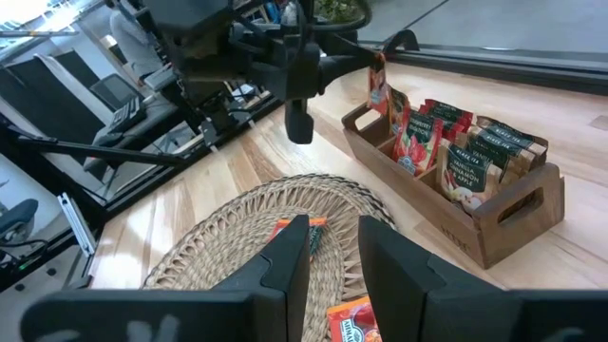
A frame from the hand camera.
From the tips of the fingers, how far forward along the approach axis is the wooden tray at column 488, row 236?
That'd be 100 mm.
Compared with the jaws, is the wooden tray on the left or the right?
My answer: right.
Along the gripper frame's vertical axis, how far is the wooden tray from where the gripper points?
That's 67 mm down, gripper frame.
